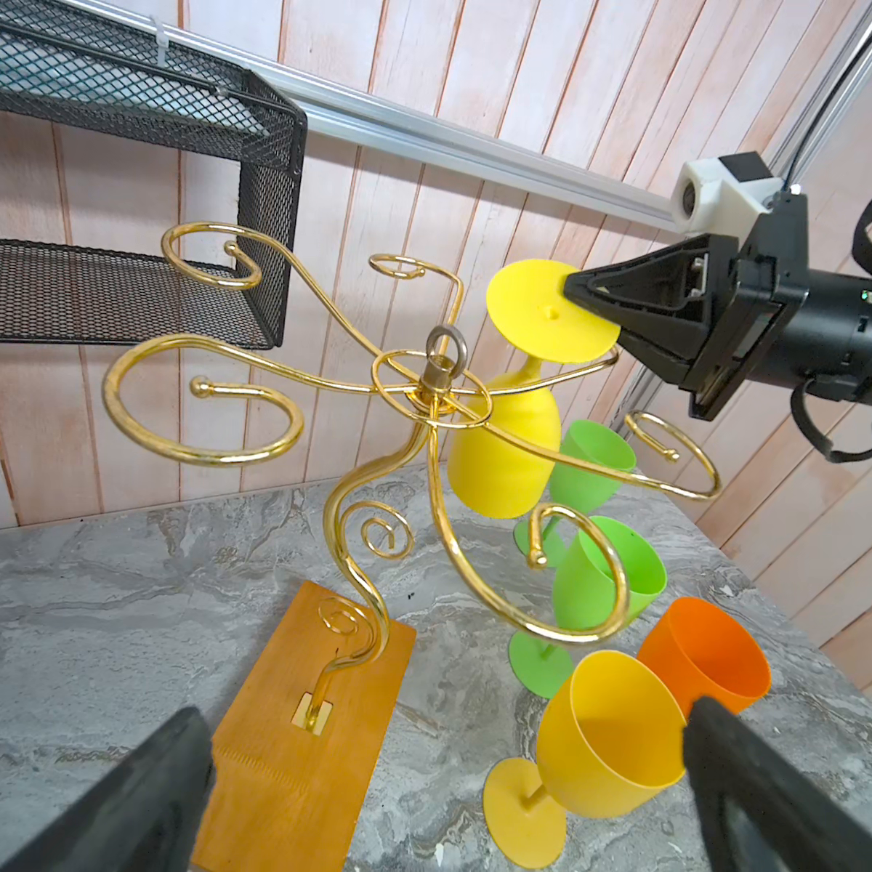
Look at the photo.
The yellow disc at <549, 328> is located 7.8 inches from the end effector's fingertips.
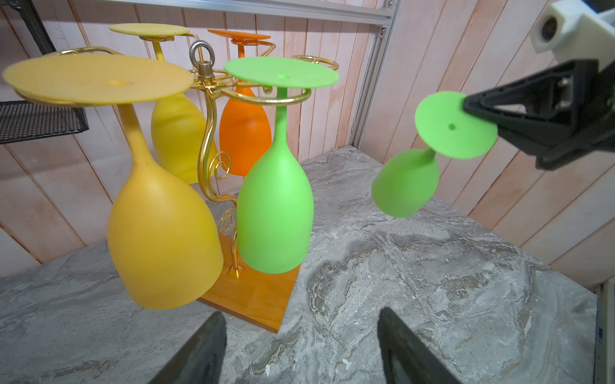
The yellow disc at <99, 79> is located 5.7 inches from the end effector's fingertips.
